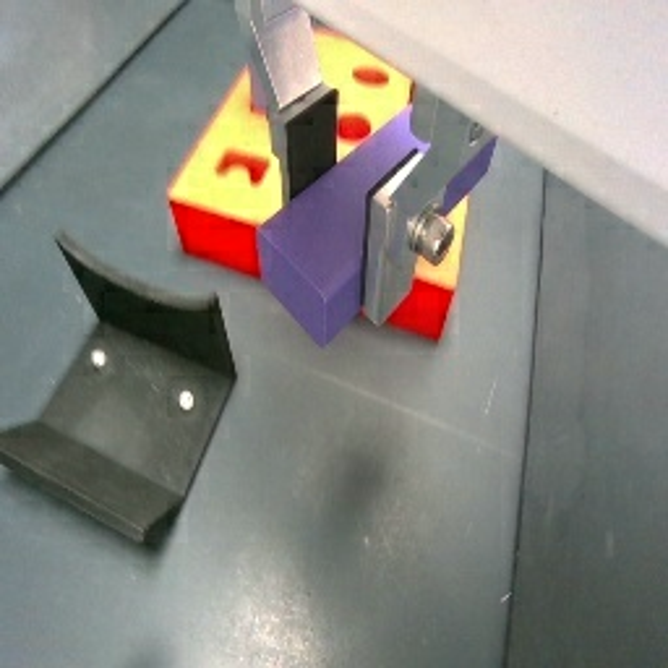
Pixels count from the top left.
Seen from the camera, of the spot at pixel (630, 583) and the spot at pixel (369, 82) the further one is the spot at pixel (369, 82).
From the lens, the spot at pixel (366, 236) is about 11.7 cm away.
The range offset of the spot at pixel (79, 136) beyond the spot at pixel (340, 233) is 30.7 cm.
From the lens, the spot at pixel (56, 627) is about 23.4 cm away.
The picture puts the spot at pixel (267, 442) at a depth of 28.6 cm.
